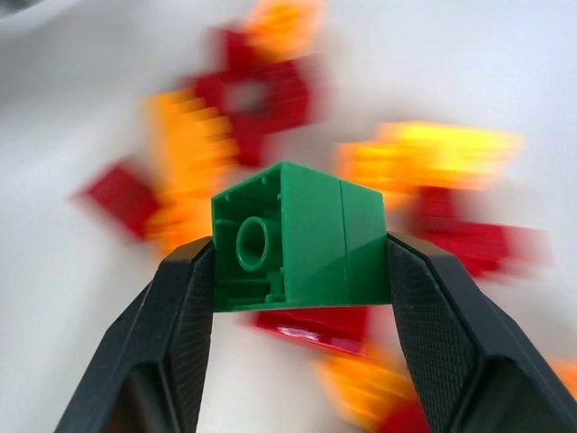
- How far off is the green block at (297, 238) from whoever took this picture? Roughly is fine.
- 8 cm
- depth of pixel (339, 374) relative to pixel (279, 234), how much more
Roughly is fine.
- 6 cm
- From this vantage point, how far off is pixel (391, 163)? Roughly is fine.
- 19 cm
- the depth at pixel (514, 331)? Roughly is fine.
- 6 cm
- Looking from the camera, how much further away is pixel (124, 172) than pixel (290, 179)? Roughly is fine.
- 10 cm
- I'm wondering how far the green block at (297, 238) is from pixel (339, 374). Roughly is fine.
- 9 cm
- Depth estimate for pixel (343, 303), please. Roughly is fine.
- 9 cm
